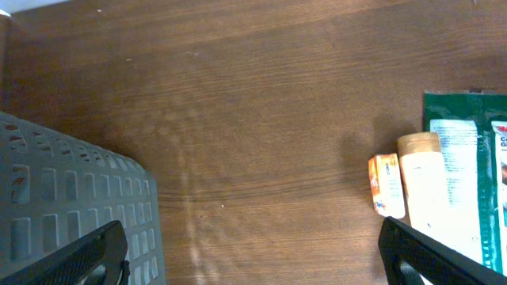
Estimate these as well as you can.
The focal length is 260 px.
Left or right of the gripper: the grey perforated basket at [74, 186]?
I'd say left.

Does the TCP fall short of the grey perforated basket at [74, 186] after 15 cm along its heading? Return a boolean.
false

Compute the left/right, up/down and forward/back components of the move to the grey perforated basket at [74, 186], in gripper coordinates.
It's 15.6 cm left, 5.9 cm down and 11.1 cm forward.

